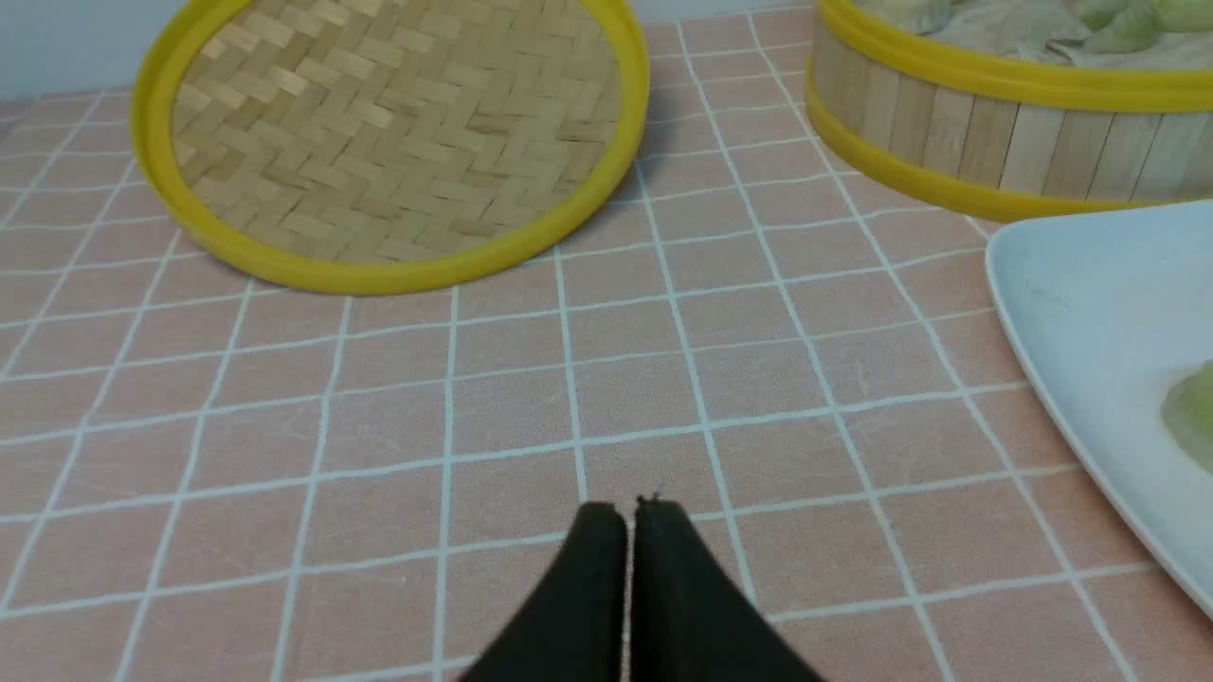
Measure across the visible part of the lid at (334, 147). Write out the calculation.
Real span ≈ 24.0 cm
Edge pixels: (134, 147), (638, 147)
Span in the image = 638 − 134 = 504 px
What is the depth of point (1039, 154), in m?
0.368
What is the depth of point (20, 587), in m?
0.283
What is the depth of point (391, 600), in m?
0.270
